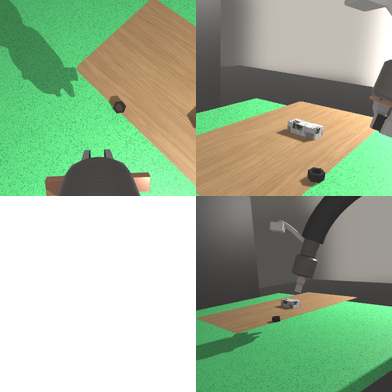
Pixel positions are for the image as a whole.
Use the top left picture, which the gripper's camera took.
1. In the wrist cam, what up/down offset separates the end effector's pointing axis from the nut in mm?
up 48 mm
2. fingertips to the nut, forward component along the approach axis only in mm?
approx. 108 mm
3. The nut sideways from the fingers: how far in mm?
right 60 mm
